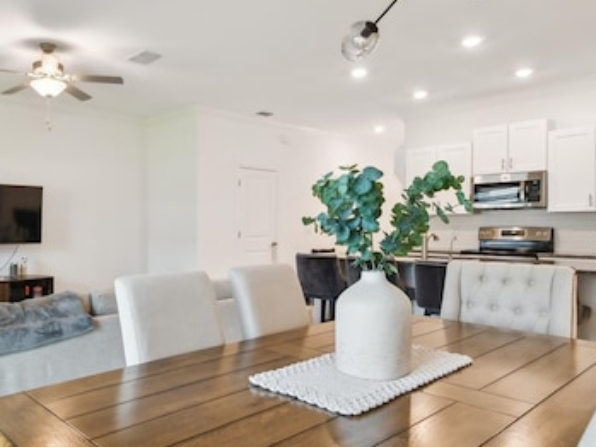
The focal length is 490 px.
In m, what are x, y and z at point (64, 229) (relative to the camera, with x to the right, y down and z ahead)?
(-2.83, 0.07, 5.52)

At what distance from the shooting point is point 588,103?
5.71m

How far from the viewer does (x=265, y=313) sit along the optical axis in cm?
217

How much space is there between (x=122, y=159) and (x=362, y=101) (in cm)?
309

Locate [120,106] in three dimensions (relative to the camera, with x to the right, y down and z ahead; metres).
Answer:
(-2.19, -1.43, 5.77)

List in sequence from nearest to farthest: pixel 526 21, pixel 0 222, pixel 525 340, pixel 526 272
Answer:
pixel 525 340, pixel 526 272, pixel 526 21, pixel 0 222

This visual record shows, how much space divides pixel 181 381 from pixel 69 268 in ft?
15.8

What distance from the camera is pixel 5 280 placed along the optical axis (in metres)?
4.65

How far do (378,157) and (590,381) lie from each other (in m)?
7.94

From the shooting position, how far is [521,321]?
2483 millimetres

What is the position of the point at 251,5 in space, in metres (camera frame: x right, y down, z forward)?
(-0.34, -1.47, 3.41)

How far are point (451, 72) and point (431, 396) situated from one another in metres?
4.34

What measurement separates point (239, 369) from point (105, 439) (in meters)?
0.60

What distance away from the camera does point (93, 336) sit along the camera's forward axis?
237 centimetres

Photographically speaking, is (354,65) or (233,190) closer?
(354,65)

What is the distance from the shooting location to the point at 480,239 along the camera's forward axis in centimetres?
607

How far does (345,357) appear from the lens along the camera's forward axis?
1.53 metres

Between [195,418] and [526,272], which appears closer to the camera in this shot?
[195,418]

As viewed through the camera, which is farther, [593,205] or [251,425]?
[593,205]

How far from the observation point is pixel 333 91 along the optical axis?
561 centimetres

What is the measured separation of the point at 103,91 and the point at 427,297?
385 cm

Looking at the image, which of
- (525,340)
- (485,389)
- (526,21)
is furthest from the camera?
(526,21)

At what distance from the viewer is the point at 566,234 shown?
229 inches
